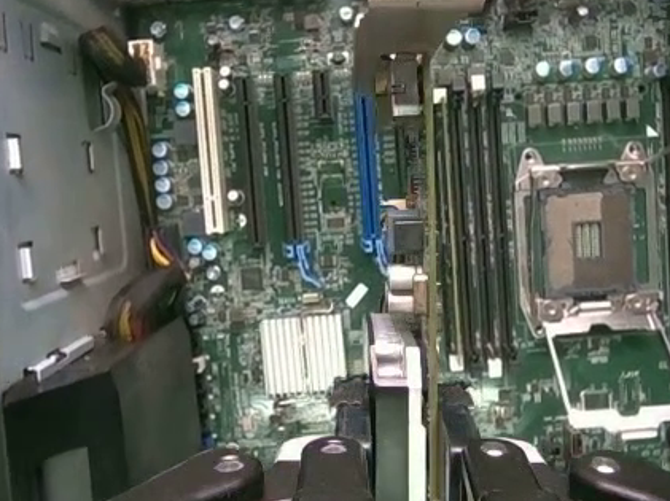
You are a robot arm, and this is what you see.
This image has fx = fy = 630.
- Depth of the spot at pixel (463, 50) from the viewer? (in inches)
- It's 12.8 in away.
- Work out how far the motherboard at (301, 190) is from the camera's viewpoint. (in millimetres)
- That's 337 mm.
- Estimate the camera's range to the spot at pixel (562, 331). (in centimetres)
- The camera is 32.6 cm from the spot at pixel (562, 331).
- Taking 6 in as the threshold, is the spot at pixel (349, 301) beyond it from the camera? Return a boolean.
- true
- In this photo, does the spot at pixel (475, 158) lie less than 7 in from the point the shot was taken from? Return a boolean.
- false
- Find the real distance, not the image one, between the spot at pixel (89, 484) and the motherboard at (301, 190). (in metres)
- About 0.172 m apart.
